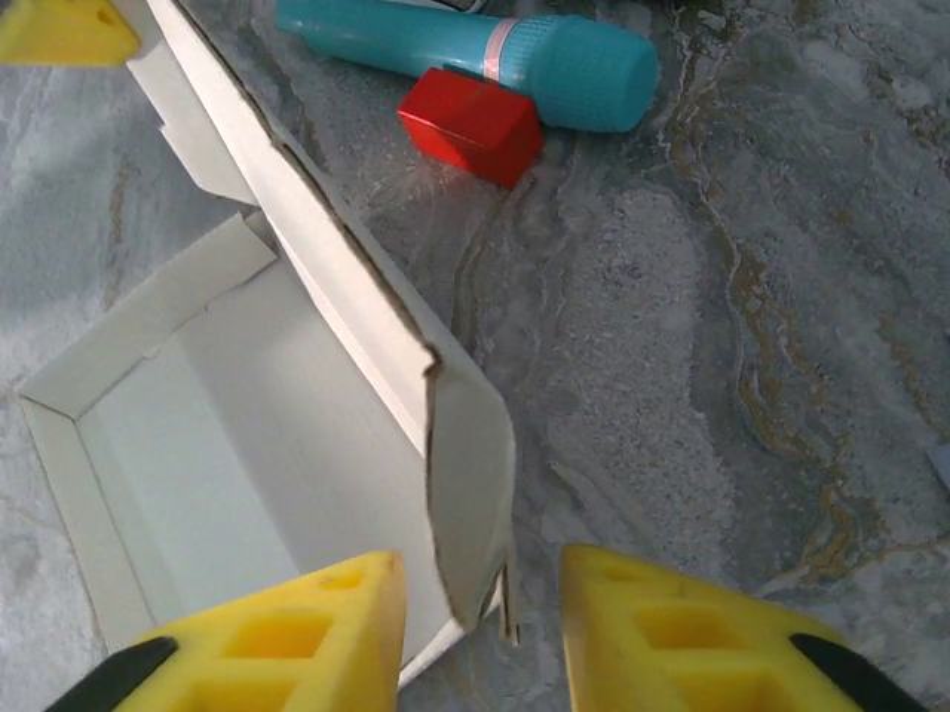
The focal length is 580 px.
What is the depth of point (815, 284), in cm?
21.7
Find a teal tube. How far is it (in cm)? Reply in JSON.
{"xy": [588, 73], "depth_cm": 23.4}
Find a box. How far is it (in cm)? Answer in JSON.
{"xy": [272, 416], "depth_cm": 25.6}
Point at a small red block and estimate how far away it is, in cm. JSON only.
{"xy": [466, 122], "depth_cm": 25.5}
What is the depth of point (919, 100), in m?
0.232
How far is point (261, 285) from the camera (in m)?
0.286
